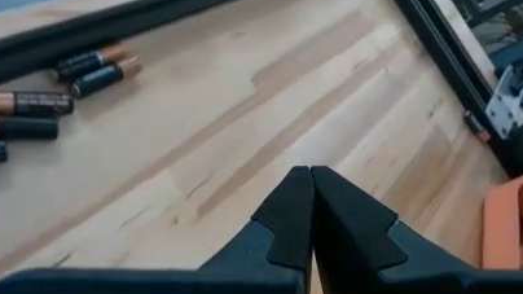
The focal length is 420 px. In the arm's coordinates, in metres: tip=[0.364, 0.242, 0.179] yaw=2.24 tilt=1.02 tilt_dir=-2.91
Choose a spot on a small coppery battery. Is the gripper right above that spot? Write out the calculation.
Small coppery battery: at (22, 104)
Spot straight below the gripper: (111, 282)
Gap right in the image ≈ -0.074 m
Gap up in the image ≈ 0.088 m
Image right, in the arm's axes = (cos(yaw), sin(yaw)) = (cos(2.24), sin(2.24)) = (-0.620, 0.784)
Image up, in the arm's axes = (-sin(yaw), cos(yaw)) = (-0.784, -0.620)
Move = gap right · image right + gap up · image up = -0.074 · (-0.620, 0.784) + 0.088 · (-0.784, -0.620) = (-0.023, -0.113) m
Goal = tip + move = (0.364, 0.242) + (-0.023, -0.113) = (0.341, 0.129) m
Distance to move = √((-0.023)² + (-0.113)²) = 0.115 m
Lined up (within 0.02 m)? 0.115 ≥ 0.02, so no
